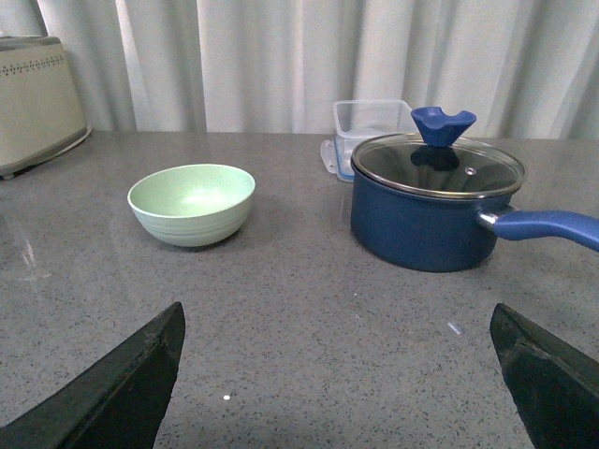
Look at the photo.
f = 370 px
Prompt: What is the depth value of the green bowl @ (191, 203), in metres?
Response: 0.462 m

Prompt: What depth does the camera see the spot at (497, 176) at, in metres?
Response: 0.343 m

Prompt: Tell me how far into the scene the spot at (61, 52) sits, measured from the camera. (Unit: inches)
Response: 25.7 in

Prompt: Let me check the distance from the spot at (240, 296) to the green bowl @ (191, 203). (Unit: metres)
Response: 0.175 m

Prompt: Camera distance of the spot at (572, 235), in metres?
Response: 0.262 m

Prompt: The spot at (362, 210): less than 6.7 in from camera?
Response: no

